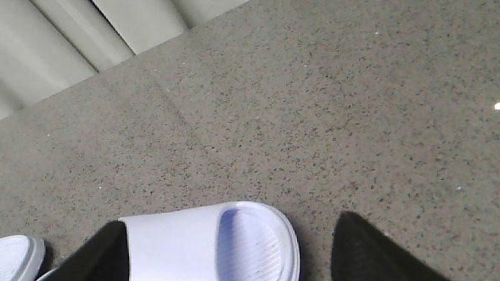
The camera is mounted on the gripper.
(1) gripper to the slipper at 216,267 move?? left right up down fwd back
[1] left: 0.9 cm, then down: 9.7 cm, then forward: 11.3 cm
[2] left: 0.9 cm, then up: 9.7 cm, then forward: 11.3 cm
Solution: 1
